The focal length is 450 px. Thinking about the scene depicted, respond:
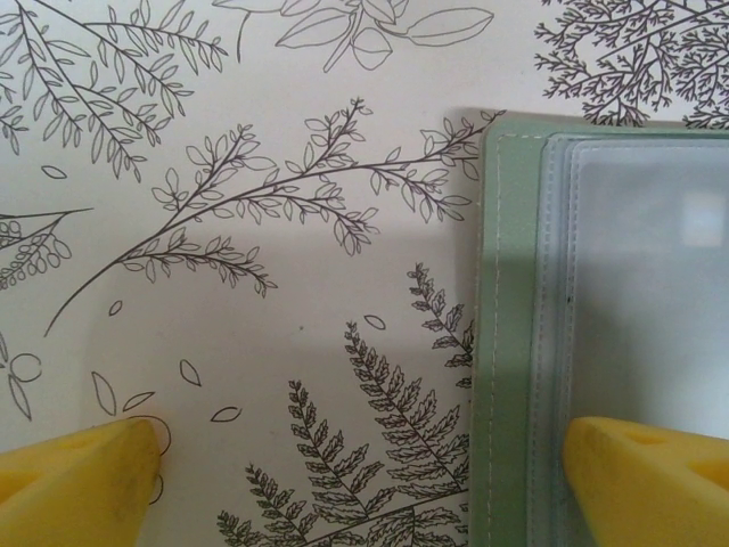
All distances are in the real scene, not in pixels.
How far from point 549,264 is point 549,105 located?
0.039m

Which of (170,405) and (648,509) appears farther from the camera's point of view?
(170,405)

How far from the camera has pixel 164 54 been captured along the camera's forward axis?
0.101 meters

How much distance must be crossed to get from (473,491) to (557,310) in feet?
0.146

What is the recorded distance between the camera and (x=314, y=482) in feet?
0.323

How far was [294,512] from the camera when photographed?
3.86 inches

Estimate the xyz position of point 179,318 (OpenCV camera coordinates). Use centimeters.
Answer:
(-4.2, 1.0, 9.9)

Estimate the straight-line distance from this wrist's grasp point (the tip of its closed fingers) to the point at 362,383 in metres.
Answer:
0.012

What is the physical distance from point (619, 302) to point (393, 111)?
6.4 centimetres

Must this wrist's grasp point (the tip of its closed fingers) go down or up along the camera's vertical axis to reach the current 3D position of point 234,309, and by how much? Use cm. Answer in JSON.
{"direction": "up", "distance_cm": 2.6}

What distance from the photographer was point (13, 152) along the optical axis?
0.100 metres

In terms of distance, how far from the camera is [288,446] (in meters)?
0.099

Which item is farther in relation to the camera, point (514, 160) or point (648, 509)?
point (514, 160)

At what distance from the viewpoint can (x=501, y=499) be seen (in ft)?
0.320

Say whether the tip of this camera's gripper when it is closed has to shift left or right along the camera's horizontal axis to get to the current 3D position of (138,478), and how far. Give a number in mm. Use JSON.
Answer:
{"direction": "left", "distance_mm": 45}

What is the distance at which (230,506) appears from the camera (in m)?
0.098

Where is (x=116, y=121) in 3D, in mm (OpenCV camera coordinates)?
(-57, -35, 100)

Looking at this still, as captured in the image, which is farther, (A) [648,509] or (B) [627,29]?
(B) [627,29]

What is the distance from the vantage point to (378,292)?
0.100m

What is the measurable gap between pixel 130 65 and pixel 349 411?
0.306 ft

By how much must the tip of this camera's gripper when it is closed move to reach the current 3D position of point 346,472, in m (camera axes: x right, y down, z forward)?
(-0.007, 0.010, 0.005)

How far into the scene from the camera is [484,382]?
3.85 inches

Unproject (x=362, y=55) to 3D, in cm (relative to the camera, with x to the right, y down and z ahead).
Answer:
(-0.1, -5.0, 10.2)

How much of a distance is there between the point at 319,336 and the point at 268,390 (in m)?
0.016
